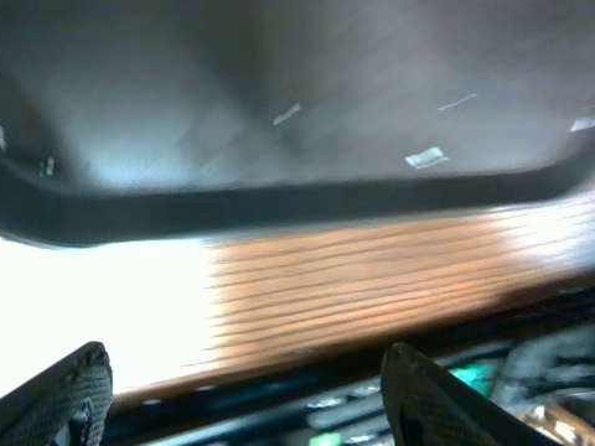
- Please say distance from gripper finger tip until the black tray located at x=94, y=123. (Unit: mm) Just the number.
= 84
